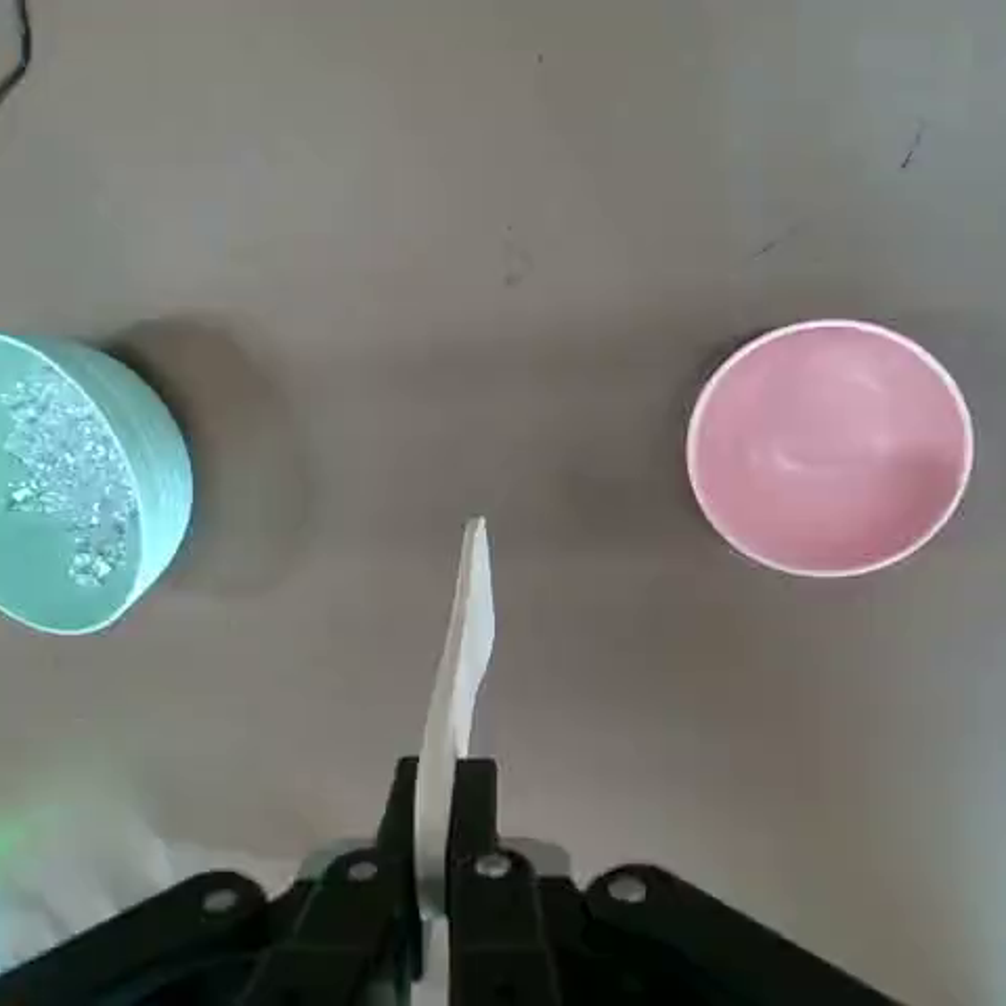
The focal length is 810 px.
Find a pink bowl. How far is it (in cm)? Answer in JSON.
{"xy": [830, 445], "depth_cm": 40.6}
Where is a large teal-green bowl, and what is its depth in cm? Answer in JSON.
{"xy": [45, 478], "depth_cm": 56.8}
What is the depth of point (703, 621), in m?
0.471
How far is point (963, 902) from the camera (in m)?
0.472
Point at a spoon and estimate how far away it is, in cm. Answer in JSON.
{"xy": [457, 652], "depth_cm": 18.9}
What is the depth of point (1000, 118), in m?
0.344
